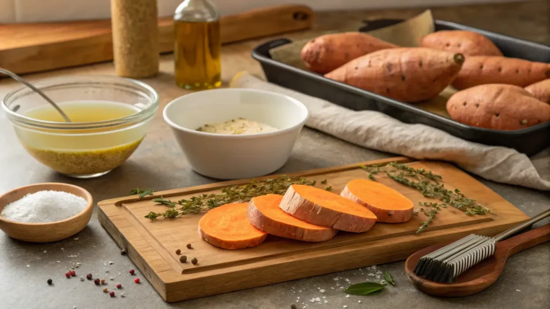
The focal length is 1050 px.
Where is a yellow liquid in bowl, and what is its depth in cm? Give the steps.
Pixel: (85, 144)
Edges: (21, 142), (144, 134)
Size in pixels = √((144 - 21)² + (142 - 134)²) = 123 px
Actual size ≈ 11.8 cm
Depth = focal length · actual size / size in pixels = 1050 · 11.8 / 123 = 100.7 cm
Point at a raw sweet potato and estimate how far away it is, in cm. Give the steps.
Pixel: (402, 72)
Edges: (324, 75), (460, 69)
Size in pixels = √((460 - 324)² + (75 - 69)²) = 136 px
Actual size ≈ 15.0 cm
Depth = focal length · actual size / size in pixels = 1050 · 15.0 / 136 = 115.8 cm
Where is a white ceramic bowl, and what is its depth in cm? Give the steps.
Pixel: (235, 146)
Edges: (173, 130), (299, 132)
Size in pixels = √((299 - 173)² + (132 - 130)²) = 126 px
Actual size ≈ 12.4 cm
Depth = focal length · actual size / size in pixels = 1050 · 12.4 / 126 = 103.3 cm
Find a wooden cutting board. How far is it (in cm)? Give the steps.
Pixel: (289, 252)
Edges: (128, 252), (523, 213)
Size in pixels = √((523 - 128)² + (252 - 213)²) = 397 px
Actual size ≈ 33.6 cm
Depth = focal length · actual size / size in pixels = 1050 · 33.6 / 397 = 88.9 cm
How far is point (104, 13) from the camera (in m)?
1.519
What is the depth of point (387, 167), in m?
1.048
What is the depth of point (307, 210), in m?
0.885
